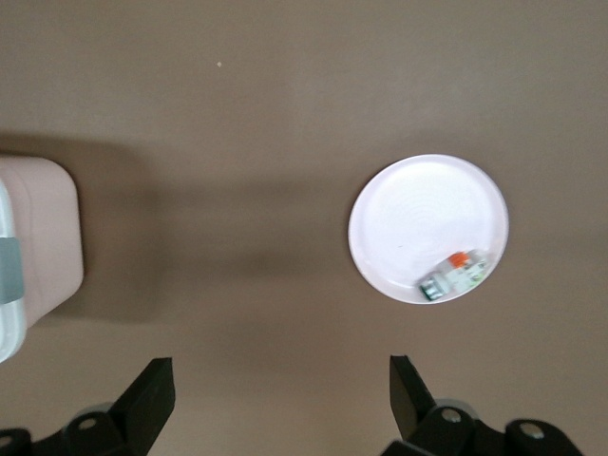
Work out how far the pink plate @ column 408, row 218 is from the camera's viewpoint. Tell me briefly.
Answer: I'd estimate 451 millimetres.
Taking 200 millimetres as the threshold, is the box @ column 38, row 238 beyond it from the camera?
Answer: yes
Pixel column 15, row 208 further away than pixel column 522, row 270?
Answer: no
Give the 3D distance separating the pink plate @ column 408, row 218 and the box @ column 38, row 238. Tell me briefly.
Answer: My estimate is 429 millimetres.
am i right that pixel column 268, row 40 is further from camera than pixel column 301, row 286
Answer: no
